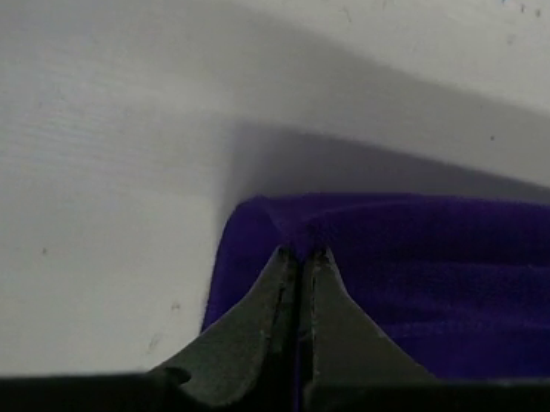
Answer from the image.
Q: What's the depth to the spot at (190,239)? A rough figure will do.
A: The spot at (190,239) lies at roughly 26 cm from the camera.
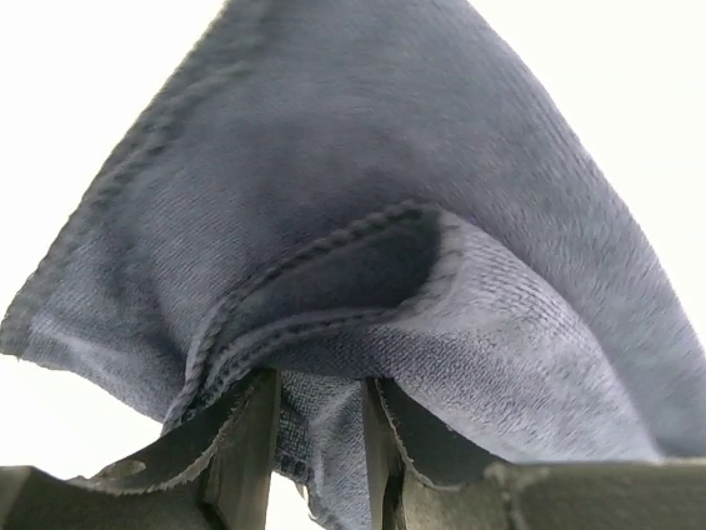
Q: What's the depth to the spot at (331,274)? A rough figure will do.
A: The spot at (331,274) lies at roughly 13 cm from the camera.
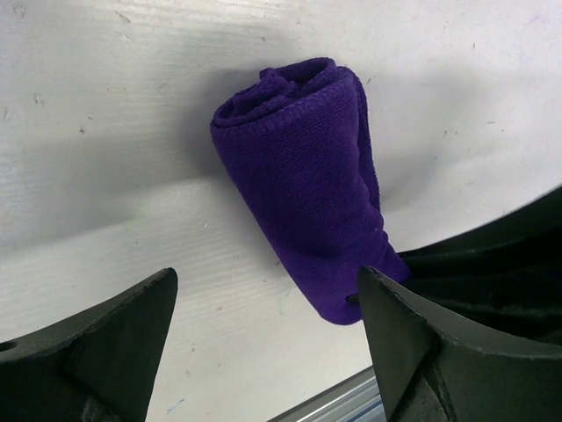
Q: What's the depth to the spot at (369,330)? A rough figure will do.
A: The spot at (369,330) lies at roughly 13 cm from the camera.
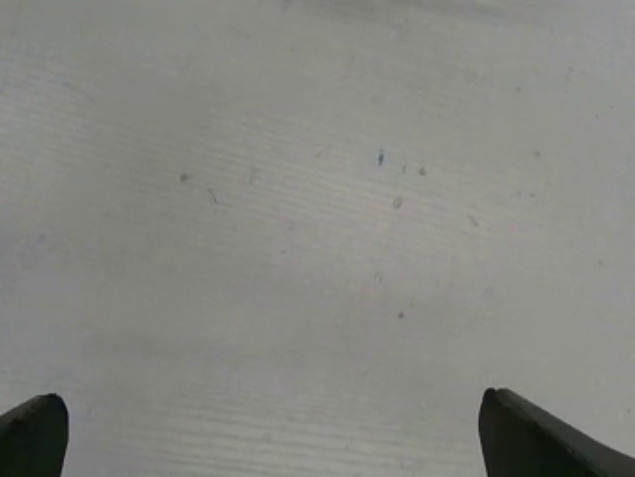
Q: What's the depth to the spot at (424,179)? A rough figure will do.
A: The spot at (424,179) lies at roughly 29 cm from the camera.
